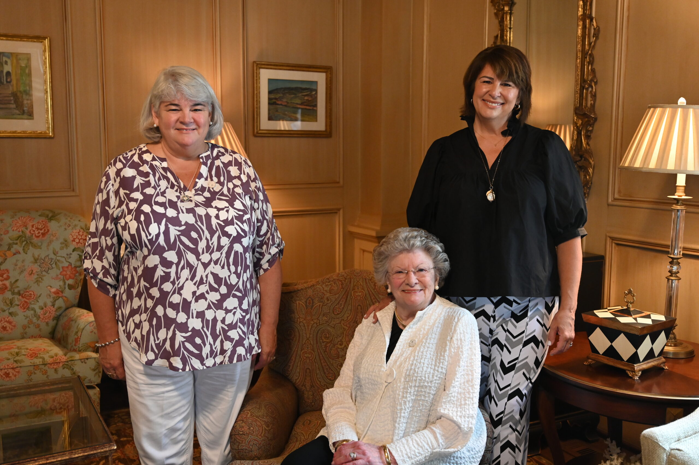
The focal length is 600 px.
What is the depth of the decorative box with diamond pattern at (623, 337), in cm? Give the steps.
Edge pixels: (583, 319), (676, 319)
Real size ≈ 30.2 cm
Apparent size = 676 - 583 = 93 px
Distance = focal length * real size / apparent size = 600 * 30.2 / 93 = 194.8 cm
